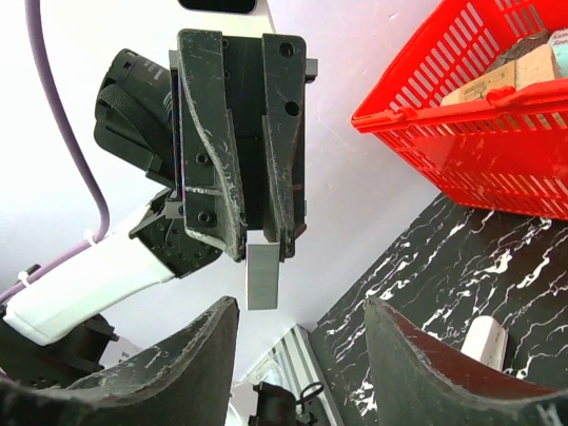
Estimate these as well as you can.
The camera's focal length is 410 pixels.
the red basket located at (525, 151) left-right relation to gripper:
right
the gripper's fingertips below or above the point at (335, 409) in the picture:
above
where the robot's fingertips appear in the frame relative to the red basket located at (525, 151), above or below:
below
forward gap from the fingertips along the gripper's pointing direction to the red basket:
10.9 inches
